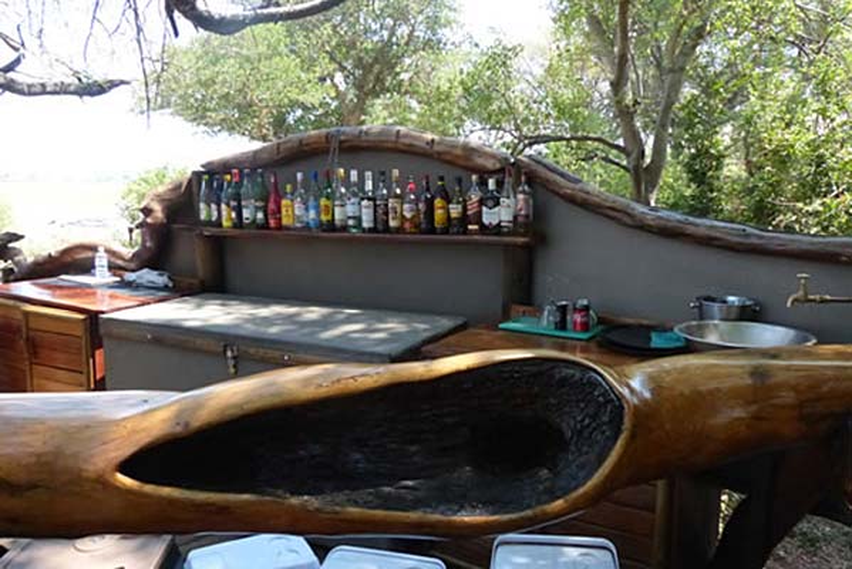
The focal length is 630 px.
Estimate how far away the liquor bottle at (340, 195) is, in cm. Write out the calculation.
Endpoints: (339, 167), (339, 230)
Real span ≈ 25.9 cm
Span in pixels = 230 - 167 = 63 px
Distance = focal length * real span / span in pixels = 630 * 25.9 / 63 = 259.0 cm
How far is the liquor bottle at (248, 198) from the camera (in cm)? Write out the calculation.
Endpoints: (246, 168), (249, 228)
Real span ≈ 26.5 cm
Span in pixels = sqrt((249 - 246)^2 + (228 - 168)^2) = 60 px
Distance = focal length * real span / span in pixels = 630 * 26.5 / 60 = 278.2 cm
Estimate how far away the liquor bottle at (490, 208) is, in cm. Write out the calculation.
Endpoints: (491, 176), (491, 232)
Real span ≈ 20.1 cm
Span in pixels = 232 - 176 = 56 px
Distance = focal length * real span / span in pixels = 630 * 20.1 / 56 = 226.1 cm
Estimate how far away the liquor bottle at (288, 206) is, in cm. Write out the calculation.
Endpoints: (287, 183), (288, 229)
Real span ≈ 19.7 cm
Span in pixels = sqrt((288 - 287)^2 + (229 - 183)^2) = 46 px
Distance = focal length * real span / span in pixels = 630 * 19.7 / 46 = 269.8 cm
